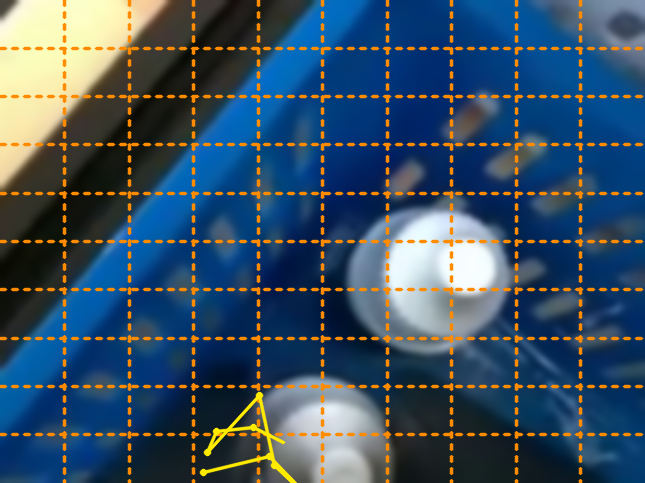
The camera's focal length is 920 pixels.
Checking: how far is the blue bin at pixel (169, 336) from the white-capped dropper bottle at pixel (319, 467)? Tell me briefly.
The distance is about 0.9 inches.

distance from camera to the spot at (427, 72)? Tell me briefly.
Its depth is about 4.0 inches.

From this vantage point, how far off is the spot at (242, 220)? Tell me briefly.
The camera is 3.8 inches from the spot at (242, 220).

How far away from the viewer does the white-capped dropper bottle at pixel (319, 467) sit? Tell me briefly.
3.6 inches or so.

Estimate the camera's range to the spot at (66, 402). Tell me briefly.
It's about 3.5 inches away.

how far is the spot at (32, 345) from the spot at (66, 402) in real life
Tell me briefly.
Looks like 0.4 inches.

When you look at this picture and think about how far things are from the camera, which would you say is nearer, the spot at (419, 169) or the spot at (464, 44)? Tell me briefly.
It looks like the spot at (464, 44) is nearer.

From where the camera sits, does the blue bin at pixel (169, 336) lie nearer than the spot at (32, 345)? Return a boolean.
False

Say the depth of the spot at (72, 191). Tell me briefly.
4.9 inches from the camera.

